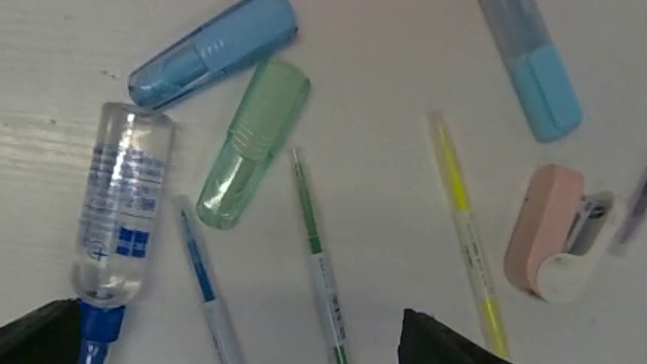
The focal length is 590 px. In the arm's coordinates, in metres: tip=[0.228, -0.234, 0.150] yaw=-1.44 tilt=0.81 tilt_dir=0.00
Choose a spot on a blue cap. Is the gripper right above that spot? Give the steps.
Blue cap: at (256, 26)
Spot straight below the gripper: (207, 266)
Gap right in the picture ≈ 0.022 m
Gap up in the picture ≈ 0.112 m
Picture right, in the arm's axes = (cos(yaw), sin(yaw)) = (cos(-1.44), sin(-1.44)) = (0.130, -0.991)
Picture up, in the arm's axes = (-sin(yaw), cos(yaw)) = (0.991, 0.130)
Move = gap right · picture right + gap up · picture up = 0.022 · (0.130, -0.991) + 0.112 · (0.991, 0.130) = (0.114, -0.007) m
Target = tip + move = (0.228, -0.234) + (0.114, -0.007) = (0.342, -0.241) m
Distance to move = √(0.114² + (-0.007)²) = 0.114 m
Lined up (within 0.02 m)? 0.114 ≥ 0.02, so no
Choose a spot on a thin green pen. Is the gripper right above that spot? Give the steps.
Thin green pen: at (321, 265)
Spot straight below the gripper: (207, 266)
Gap right in the picture ≈ 0.058 m
Gap up in the picture ≈ 0.000 m
Picture right, in the arm's axes = (cos(yaw), sin(yaw)) = (cos(-1.44), sin(-1.44)) = (0.130, -0.991)
Picture up, in the arm's axes = (-sin(yaw), cos(yaw)) = (0.991, 0.130)
Move = gap right · picture right + gap up · picture up = 0.058 · (0.130, -0.991) + 0.000 · (0.991, 0.130) = (0.008, -0.057) m
Target = tip + move = (0.228, -0.234) + (0.008, -0.057) = (0.236, -0.291) m
Distance to move = √(0.008² + (-0.057)²) = 0.058 m
Lined up (within 0.02 m)? 0.058 ≥ 0.02, so no
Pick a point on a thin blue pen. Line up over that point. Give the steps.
Thin blue pen: at (214, 309)
Spot straight below the gripper: (207, 266)
Gap right in the picture ≈ 0.004 m
Gap up in the picture ≈ -0.022 m
Picture right, in the arm's axes = (cos(yaw), sin(yaw)) = (cos(-1.44), sin(-1.44)) = (0.130, -0.991)
Picture up, in the arm's axes = (-sin(yaw), cos(yaw)) = (0.991, 0.130)
Move = gap right · picture right + gap up · picture up = 0.004 · (0.130, -0.991) + (-0.022) · (0.991, 0.130) = (-0.021, -0.007) m
Target = tip + move = (0.228, -0.234) + (-0.021, -0.007) = (0.207, -0.241) m
Distance to move = √((-0.021)² + (-0.007)²) = 0.022 m
Lined up to begin with (within 0.02 m)? 0.022 ≥ 0.02, so no
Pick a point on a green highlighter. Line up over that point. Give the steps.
Green highlighter: at (277, 92)
Spot straight below the gripper: (207, 266)
Gap right in the picture ≈ 0.032 m
Gap up in the picture ≈ 0.083 m
Picture right, in the arm's axes = (cos(yaw), sin(yaw)) = (cos(-1.44), sin(-1.44)) = (0.130, -0.991)
Picture up, in the arm's axes = (-sin(yaw), cos(yaw)) = (0.991, 0.130)
Move = gap right · picture right + gap up · picture up = 0.032 · (0.130, -0.991) + 0.083 · (0.991, 0.130) = (0.086, -0.021) m
Target = tip + move = (0.228, -0.234) + (0.086, -0.021) = (0.314, -0.255) m
Distance to move = √(0.086² + (-0.021)²) = 0.089 m
Lined up to begin with (within 0.02 m)? 0.089 ≥ 0.02, so no
